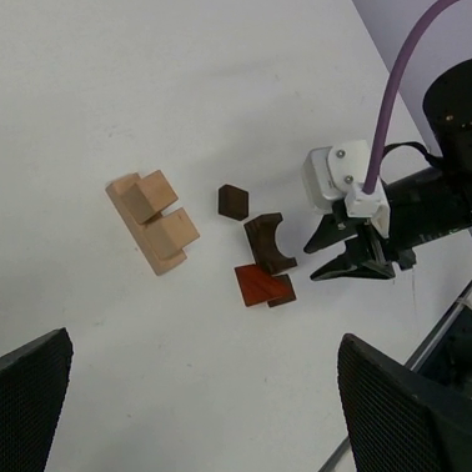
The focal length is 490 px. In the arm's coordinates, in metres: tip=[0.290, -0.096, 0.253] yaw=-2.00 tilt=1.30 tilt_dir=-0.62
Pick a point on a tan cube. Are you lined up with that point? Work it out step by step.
Tan cube: pixel (151, 192)
Where the gripper would land if it went straight down: (13, 408)
Error right in the image ~ 0.071 m
Error up in the image ~ 0.174 m
Image right, in the arm's axes = (cos(yaw), sin(yaw)) = (cos(-2.00), sin(-2.00)) = (-0.416, -0.909)
Image up, in the arm's axes = (-sin(yaw), cos(yaw)) = (0.909, -0.416)
Move = error right * image right + error up * image up = 0.071 * (-0.416, -0.909) + 0.174 * (0.909, -0.416) = (0.129, -0.137) m
Goal = tip + move = (0.290, -0.096) + (0.129, -0.137) = (0.419, -0.233) m
Distance to move = sqrt(0.129**2 + (-0.137)**2) = 0.188 m
Lined up (within 0.02 m)? 0.188 >= 0.02, so no
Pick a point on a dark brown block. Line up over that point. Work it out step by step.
Dark brown block: pixel (231, 199)
Where the gripper would land if it went straight down: (13, 408)
Error right in the image ~ 0.174 m
Error up in the image ~ 0.220 m
Image right, in the arm's axes = (cos(yaw), sin(yaw)) = (cos(-2.00), sin(-2.00)) = (-0.416, -0.909)
Image up, in the arm's axes = (-sin(yaw), cos(yaw)) = (0.909, -0.416)
Move = error right * image right + error up * image up = 0.174 * (-0.416, -0.909) + 0.220 * (0.909, -0.416) = (0.128, -0.250) m
Goal = tip + move = (0.290, -0.096) + (0.128, -0.250) = (0.418, -0.346) m
Distance to move = sqrt(0.128**2 + (-0.250)**2) = 0.281 m
Lined up already (within 0.02 m)? 0.281 >= 0.02, so no
